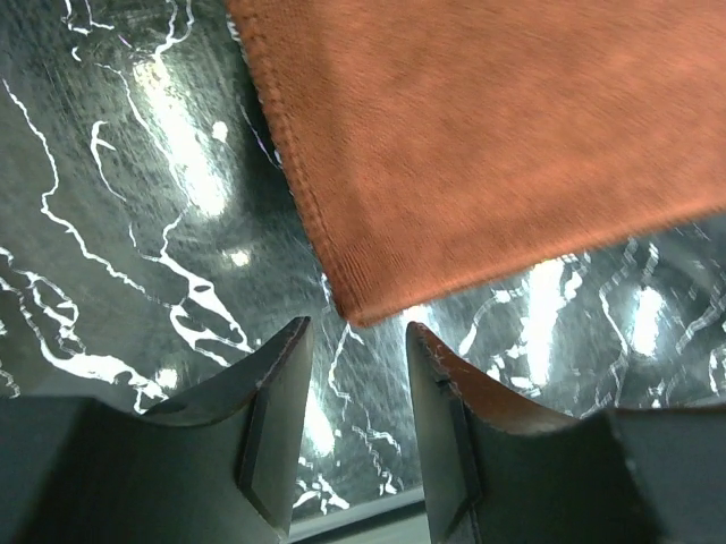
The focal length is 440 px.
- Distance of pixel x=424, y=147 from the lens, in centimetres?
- around 15.1 cm
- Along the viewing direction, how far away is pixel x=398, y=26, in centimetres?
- around 13.0 cm
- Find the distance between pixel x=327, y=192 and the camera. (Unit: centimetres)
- around 14.8 cm
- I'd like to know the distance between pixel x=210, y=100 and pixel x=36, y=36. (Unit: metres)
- around 0.049 m
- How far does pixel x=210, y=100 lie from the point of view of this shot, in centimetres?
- around 14.4 cm
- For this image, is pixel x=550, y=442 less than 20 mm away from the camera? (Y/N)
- N
